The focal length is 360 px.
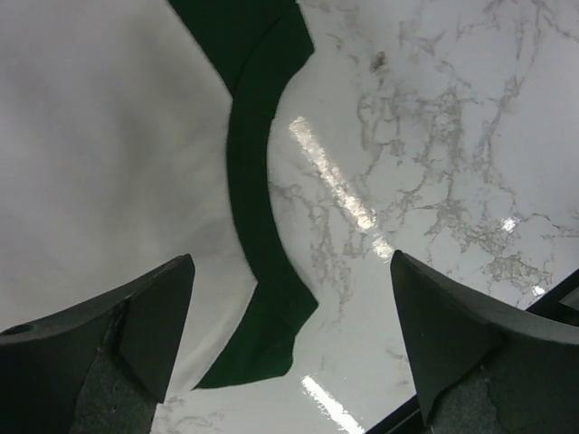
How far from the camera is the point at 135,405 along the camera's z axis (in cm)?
9.6

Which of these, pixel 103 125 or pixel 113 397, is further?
pixel 103 125

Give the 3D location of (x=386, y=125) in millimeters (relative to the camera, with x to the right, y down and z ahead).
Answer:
(59, -59, 225)

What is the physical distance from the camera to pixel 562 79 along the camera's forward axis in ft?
0.788

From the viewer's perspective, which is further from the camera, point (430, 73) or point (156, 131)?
point (430, 73)

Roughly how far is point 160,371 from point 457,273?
222 millimetres

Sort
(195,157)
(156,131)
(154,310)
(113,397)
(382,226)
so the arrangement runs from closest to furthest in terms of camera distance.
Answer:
(113,397) < (154,310) < (156,131) < (195,157) < (382,226)

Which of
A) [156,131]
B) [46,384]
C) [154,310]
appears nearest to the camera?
[46,384]

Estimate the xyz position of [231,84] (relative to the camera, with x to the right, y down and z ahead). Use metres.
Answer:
(-0.035, -0.073, 0.193)

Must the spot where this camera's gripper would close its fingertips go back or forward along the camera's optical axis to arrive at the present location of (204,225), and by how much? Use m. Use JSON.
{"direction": "forward", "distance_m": 0.061}

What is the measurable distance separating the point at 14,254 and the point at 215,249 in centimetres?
9.7

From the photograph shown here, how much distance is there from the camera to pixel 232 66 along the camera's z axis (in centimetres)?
19.0

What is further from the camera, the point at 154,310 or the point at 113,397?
the point at 154,310

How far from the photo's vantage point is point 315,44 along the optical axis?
205 millimetres

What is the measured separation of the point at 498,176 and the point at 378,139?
9.6 centimetres

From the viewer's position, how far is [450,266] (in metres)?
0.260

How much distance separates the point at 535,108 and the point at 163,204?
0.253 meters

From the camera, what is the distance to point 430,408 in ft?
0.355

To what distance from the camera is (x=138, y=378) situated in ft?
0.321

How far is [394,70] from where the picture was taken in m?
0.217

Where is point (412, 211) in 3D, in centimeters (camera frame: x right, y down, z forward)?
(8.1, -0.5, 24.3)

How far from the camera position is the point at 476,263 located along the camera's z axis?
26.4 centimetres

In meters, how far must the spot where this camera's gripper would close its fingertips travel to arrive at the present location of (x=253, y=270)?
0.078

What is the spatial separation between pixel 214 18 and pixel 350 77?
84mm

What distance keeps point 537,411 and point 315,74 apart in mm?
192

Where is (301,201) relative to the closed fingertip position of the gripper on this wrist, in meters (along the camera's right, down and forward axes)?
(0.006, -0.030, 0.077)

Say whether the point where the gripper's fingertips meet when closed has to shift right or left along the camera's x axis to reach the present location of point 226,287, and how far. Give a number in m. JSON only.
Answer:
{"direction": "left", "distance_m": 0.040}
